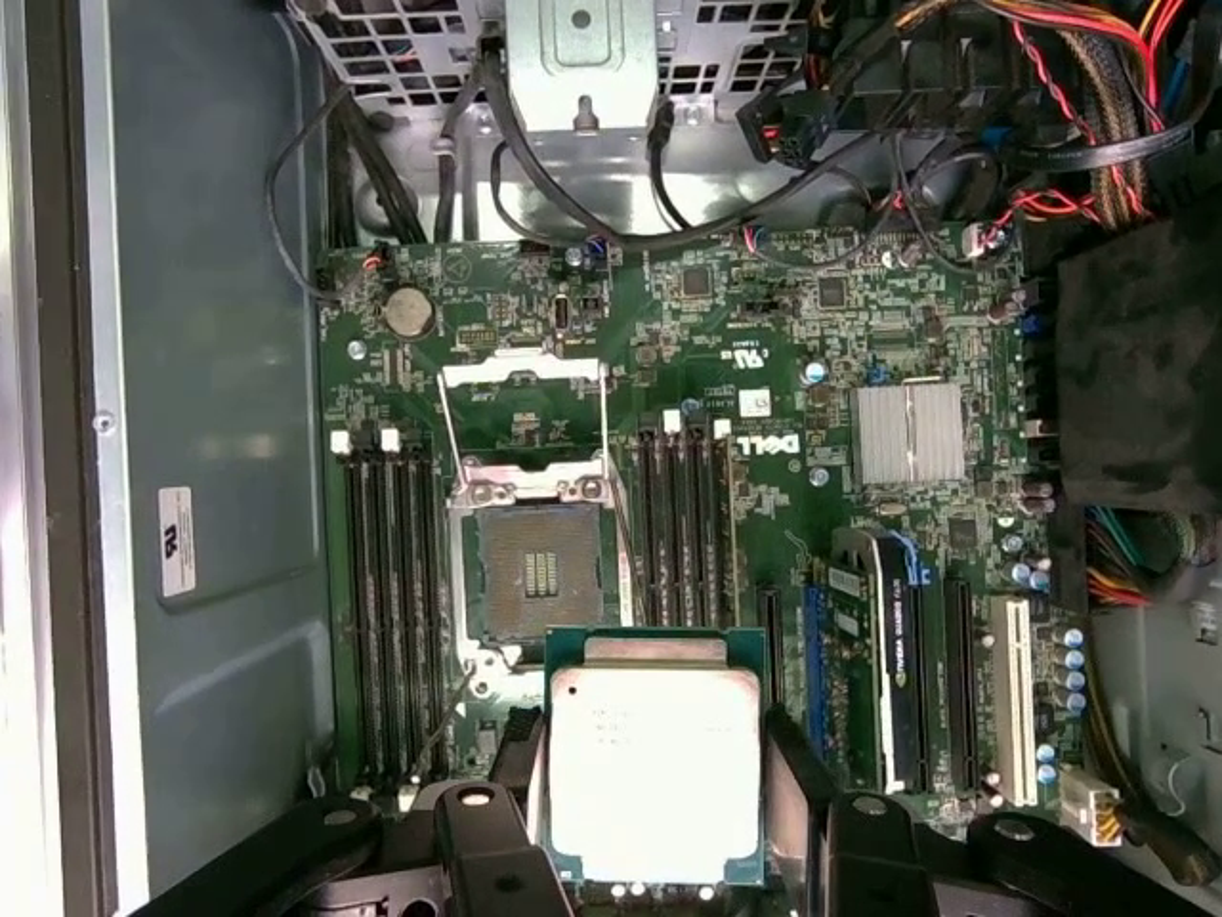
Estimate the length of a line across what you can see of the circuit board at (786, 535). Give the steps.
Physical size ~ 30.8 cm
Edges: (328, 552), (1044, 526)
Size in the image = sqrt((1044 - 328)**2 + (552 - 526)**2) = 716 px
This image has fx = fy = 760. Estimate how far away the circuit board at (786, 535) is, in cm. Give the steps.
Depth = focal length * physical size / size in the image = 760 * 30.8 / 716 = 32.7 cm
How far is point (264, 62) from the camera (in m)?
0.281
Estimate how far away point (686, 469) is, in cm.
31.8
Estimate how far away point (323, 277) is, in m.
0.315
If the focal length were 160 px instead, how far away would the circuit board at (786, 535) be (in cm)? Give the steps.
Depth = focal length * physical size / size in the image = 160 * 30.8 / 716 = 6.9 cm
